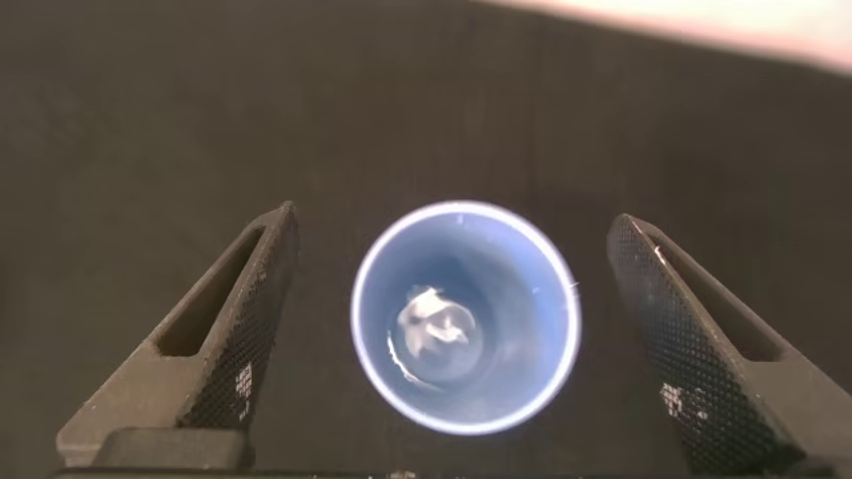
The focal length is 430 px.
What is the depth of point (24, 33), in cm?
29.4
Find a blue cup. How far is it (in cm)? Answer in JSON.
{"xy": [466, 304], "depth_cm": 24.3}
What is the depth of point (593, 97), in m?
0.308
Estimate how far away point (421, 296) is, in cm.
24.5
